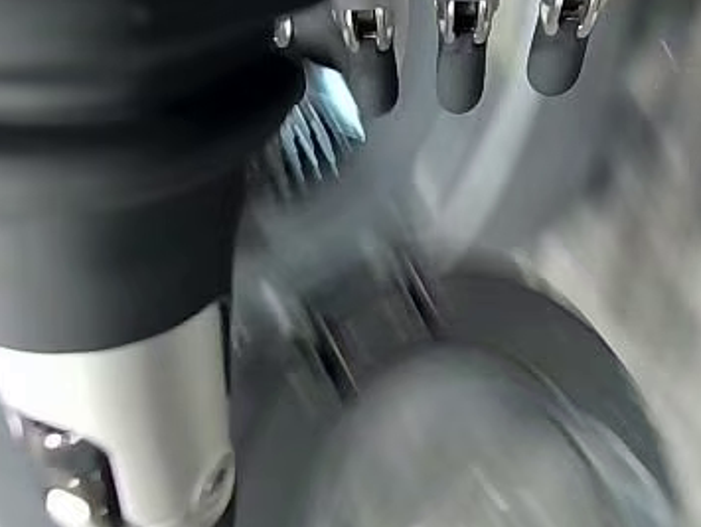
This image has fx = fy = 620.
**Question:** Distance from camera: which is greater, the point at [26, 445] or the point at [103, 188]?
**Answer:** The point at [26, 445]

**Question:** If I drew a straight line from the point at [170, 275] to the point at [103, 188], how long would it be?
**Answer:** 1.6 cm

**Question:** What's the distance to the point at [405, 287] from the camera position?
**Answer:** 46.3 cm

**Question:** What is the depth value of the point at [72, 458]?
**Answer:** 8.5 cm

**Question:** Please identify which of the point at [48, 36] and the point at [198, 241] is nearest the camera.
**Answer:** The point at [48, 36]

